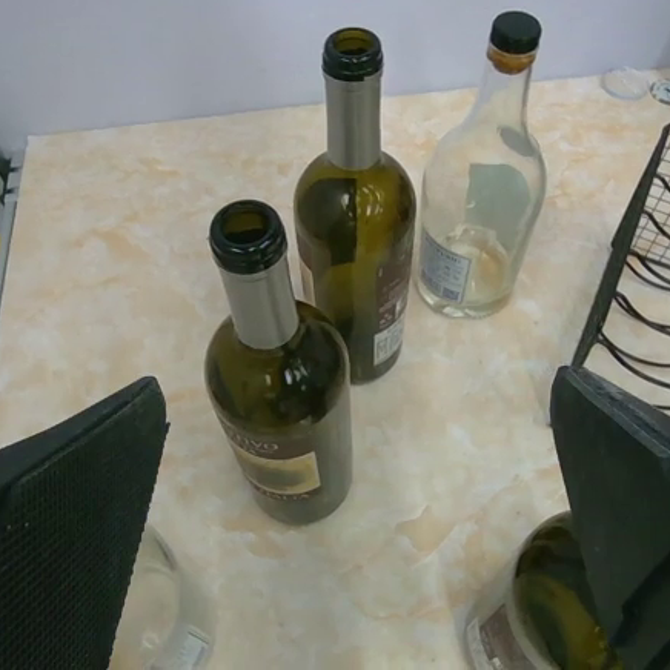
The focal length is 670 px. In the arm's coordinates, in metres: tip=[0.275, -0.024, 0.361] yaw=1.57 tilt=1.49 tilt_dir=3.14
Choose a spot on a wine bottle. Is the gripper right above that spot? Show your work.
Wine bottle: pixel (352, 205)
Spot straight below the gripper: (370, 639)
Error right in the picture ≈ -0.009 m
Error up in the picture ≈ 0.189 m
Picture right, in the arm's axes = (cos(yaw), sin(yaw)) = (cos(1.57), sin(1.57)) = (0.001, 1.000)
Picture up, in the arm's axes = (-sin(yaw), cos(yaw)) = (-1.000, 0.001)
Move = error right × picture right + error up × picture up = -0.009 × (0.001, 1.000) + 0.189 × (-1.000, 0.001) = (-0.189, -0.009) m
Goal = tip + move = (0.275, -0.024) + (-0.189, -0.009) = (0.086, -0.033) m
Length of the move = √((-0.189)² + (-0.009)²) = 0.189 m
Lined up (within 0.02 m)? 0.189 ≥ 0.02, so no
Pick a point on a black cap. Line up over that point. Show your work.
Black cap: pixel (515, 28)
Spot straight below the gripper: (370, 639)
Error right in the picture ≈ 0.084 m
Error up in the picture ≈ 0.273 m
Picture right, in the arm's axes = (cos(yaw), sin(yaw)) = (cos(1.57), sin(1.57)) = (0.001, 1.000)
Picture up, in the arm's axes = (-sin(yaw), cos(yaw)) = (-1.000, 0.001)
Move = error right × picture right + error up × picture up = 0.084 × (0.001, 1.000) + 0.273 × (-1.000, 0.001) = (-0.273, 0.084) m
Goal = tip + move = (0.275, -0.024) + (-0.273, 0.084) = (0.002, 0.060) m
Length of the move = √((-0.273)² + 0.084²) = 0.286 m
Lined up already (within 0.02 m)? 0.286 ≥ 0.02, so no
